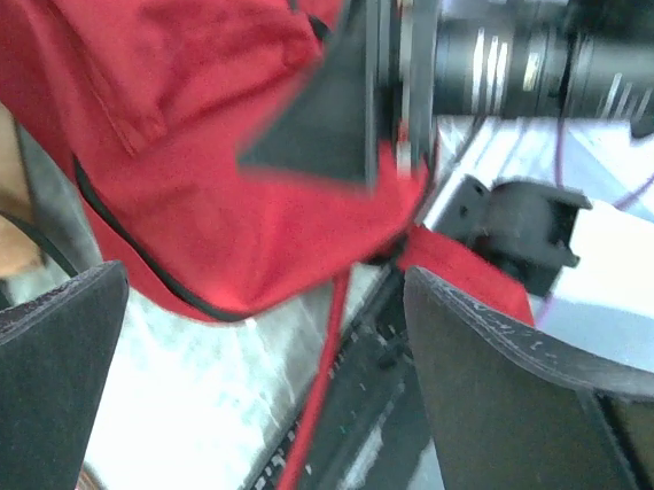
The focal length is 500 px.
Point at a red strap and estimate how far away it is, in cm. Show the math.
Location: (436, 254)
Edge pixels: (407, 245), (527, 298)
Span in the image = sqrt((527 - 407)**2 + (298 - 245)**2) = 131 px
True span ~ 10.4 cm
Distance from the camera = focal length * true span / span in the image = 500 * 10.4 / 131 = 39.7 cm
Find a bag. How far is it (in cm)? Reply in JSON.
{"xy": [141, 45], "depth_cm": 30.9}
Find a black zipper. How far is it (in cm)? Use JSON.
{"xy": [84, 185], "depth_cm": 30.9}
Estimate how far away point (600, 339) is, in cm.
53.4
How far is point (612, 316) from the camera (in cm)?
54.9
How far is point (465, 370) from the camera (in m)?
0.099
